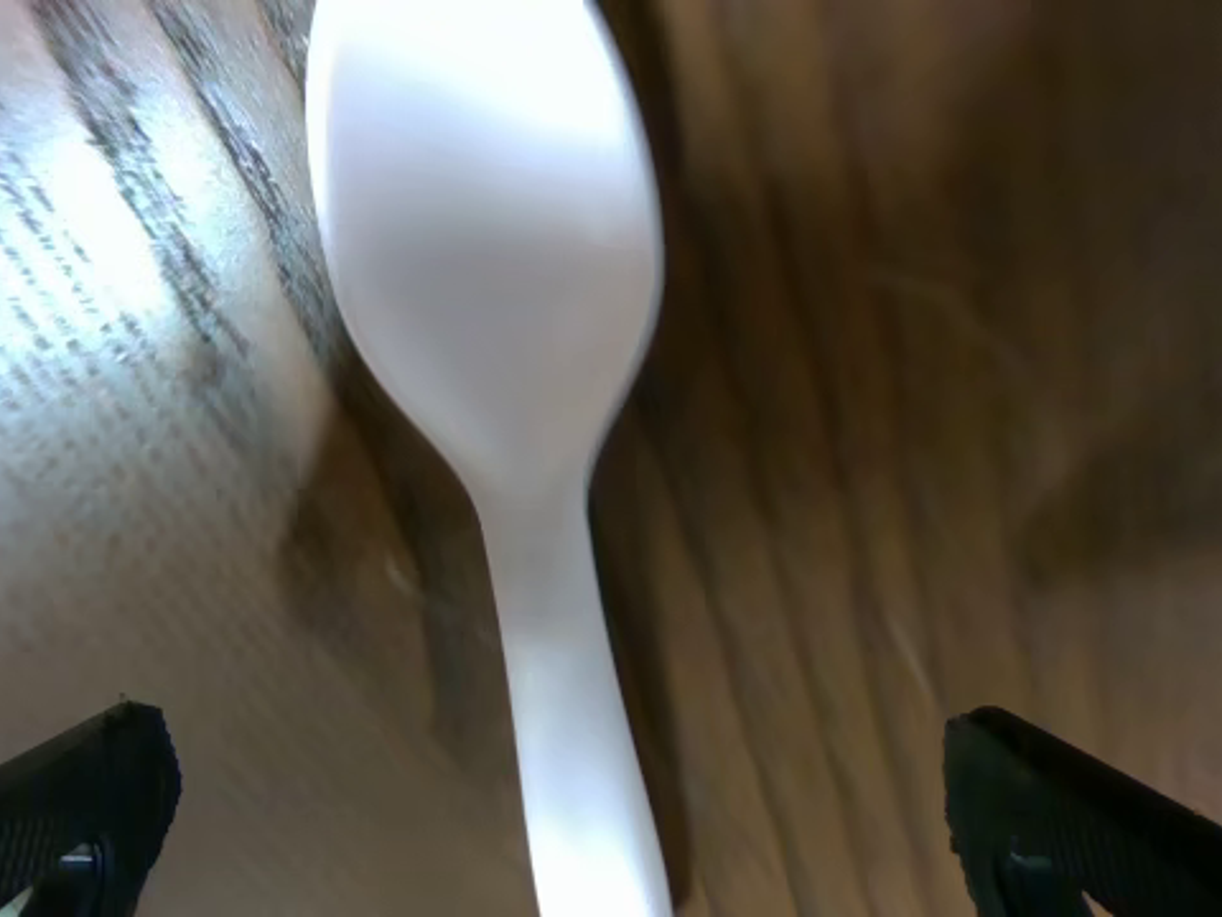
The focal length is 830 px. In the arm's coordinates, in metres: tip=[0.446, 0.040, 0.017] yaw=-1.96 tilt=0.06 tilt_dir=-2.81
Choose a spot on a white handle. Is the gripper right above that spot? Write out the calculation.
White handle: pixel (589, 829)
Spot straight below the gripper: (535, 625)
Error right in the image ≈ 0.008 m
Error up in the image ≈ -0.039 m
Image right, in the arm's axes = (cos(yaw), sin(yaw)) = (cos(-1.96), sin(-1.96)) = (-0.379, -0.925)
Image up, in the arm's axes = (-sin(yaw), cos(yaw)) = (0.925, -0.379)
Move = error right · image right + error up · image up = 0.008 · (-0.379, -0.925) + (-0.039) · (0.925, -0.379) = (-0.039, 0.007) m
New position = tip + move = (0.446, 0.040) + (-0.039, 0.007) = (0.407, 0.047) m
Length of the move = √((-0.039)² + 0.007²) = 0.040 m
Lined up (within 0.02 m)? 0.040 ≥ 0.02, so no
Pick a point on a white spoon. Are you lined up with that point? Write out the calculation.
White spoon: pixel (487, 212)
Spot straight below the gripper: (535, 625)
Error right in the image ≈ -0.005 m
Error up in the image ≈ 0.056 m
Image right, in the arm's axes = (cos(yaw), sin(yaw)) = (cos(-1.96), sin(-1.96)) = (-0.379, -0.925)
Image up, in the arm's axes = (-sin(yaw), cos(yaw)) = (0.925, -0.379)
Move = error right · image right + error up · image up = -0.005 · (-0.379, -0.925) + 0.056 · (0.925, -0.379) = (0.054, -0.017) m
New position = tip + move = (0.446, 0.040) + (0.054, -0.017) = (0.500, 0.023) m
Length of the move = √(0.054² + (-0.017)²) = 0.057 m
Lined up (within 0.02 m)? 0.057 ≥ 0.02, so no
